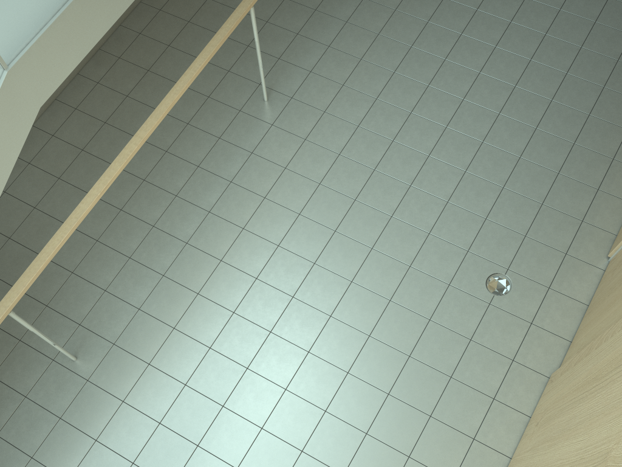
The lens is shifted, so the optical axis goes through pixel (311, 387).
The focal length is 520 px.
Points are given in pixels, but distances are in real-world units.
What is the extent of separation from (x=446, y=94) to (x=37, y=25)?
3.17m

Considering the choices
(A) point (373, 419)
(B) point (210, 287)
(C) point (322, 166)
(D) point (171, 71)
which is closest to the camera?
(A) point (373, 419)

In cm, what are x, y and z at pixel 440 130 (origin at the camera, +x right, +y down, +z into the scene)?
(107, -211, 424)

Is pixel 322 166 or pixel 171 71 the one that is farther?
pixel 171 71

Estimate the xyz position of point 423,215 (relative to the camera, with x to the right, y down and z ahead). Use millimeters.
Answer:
(876, -1340, 4012)

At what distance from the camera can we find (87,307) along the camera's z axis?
391 centimetres

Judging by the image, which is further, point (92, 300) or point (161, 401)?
point (92, 300)

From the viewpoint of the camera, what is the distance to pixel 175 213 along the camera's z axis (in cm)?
412

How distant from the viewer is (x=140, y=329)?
3.84 metres

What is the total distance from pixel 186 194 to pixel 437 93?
227 centimetres

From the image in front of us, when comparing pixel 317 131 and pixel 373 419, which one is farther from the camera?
pixel 317 131

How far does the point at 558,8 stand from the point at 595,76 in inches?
31.8

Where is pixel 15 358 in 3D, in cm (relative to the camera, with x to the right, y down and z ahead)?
(-218, -22, 382)

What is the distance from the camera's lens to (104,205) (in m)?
4.18

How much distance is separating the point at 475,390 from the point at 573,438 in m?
1.16

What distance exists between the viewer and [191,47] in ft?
15.2

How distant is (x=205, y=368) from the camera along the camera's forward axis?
12.2 feet

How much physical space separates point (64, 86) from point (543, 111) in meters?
4.12

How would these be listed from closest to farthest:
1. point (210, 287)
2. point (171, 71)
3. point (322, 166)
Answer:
1. point (210, 287)
2. point (322, 166)
3. point (171, 71)

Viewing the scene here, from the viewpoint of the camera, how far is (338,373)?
3664 mm

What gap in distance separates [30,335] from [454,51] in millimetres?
4234

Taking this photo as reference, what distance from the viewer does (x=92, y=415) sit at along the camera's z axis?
144 inches

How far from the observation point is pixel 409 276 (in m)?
3.86
